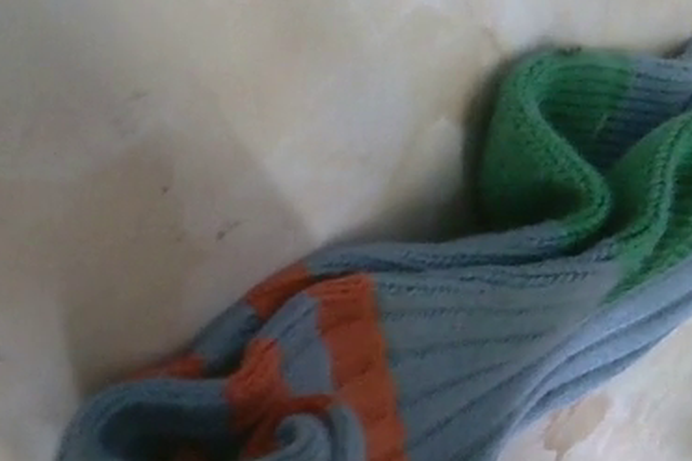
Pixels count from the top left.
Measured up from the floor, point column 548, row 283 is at 0.019m.
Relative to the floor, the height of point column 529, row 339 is 0.019m.
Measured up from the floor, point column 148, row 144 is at 0.000m.
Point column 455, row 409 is 0.017m above the floor.
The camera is 0.065m above the floor.
